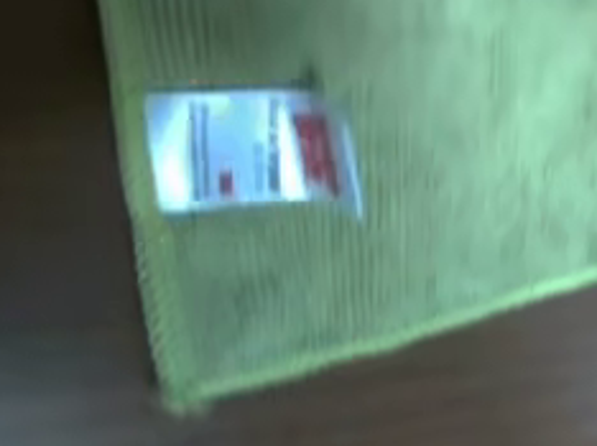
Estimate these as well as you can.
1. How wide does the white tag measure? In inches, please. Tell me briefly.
0.8 in, roughly.
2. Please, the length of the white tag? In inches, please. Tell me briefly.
It's about 1.6 in long.
